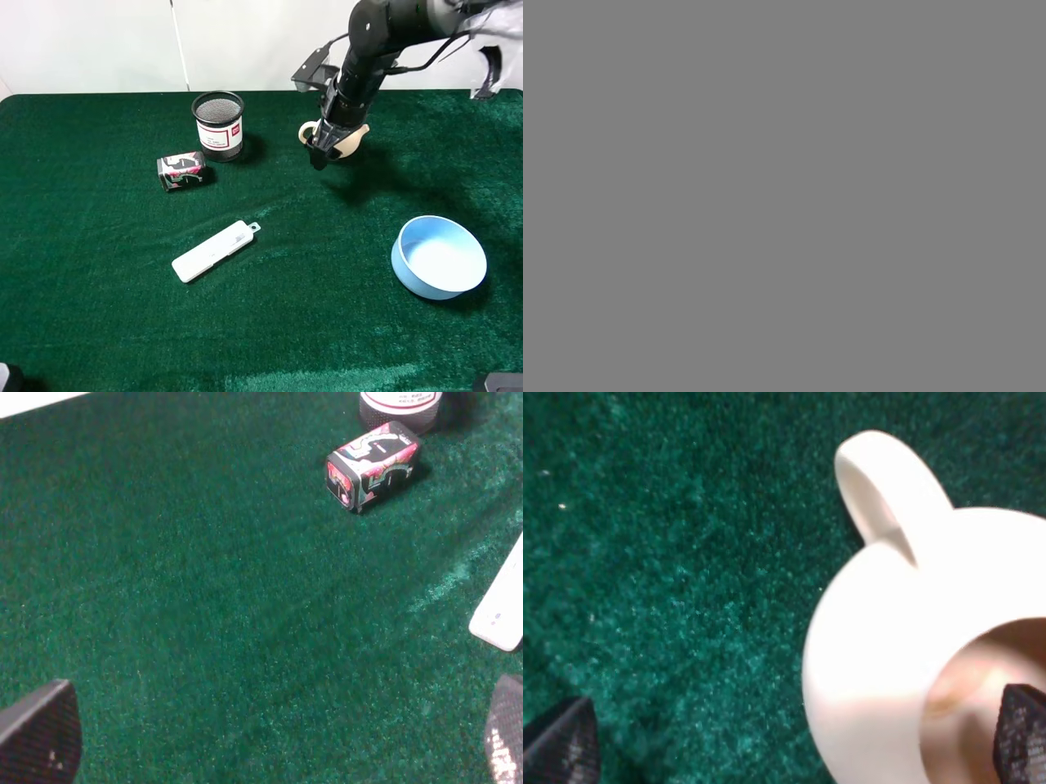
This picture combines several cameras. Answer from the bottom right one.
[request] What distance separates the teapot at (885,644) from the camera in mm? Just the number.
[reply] 114
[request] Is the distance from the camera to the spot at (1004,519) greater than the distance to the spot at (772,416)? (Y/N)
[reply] N
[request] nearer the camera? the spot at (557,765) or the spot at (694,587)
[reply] spot at (557,765)
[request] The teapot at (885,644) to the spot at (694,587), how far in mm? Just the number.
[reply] 67
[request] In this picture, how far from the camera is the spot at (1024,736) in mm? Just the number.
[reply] 101
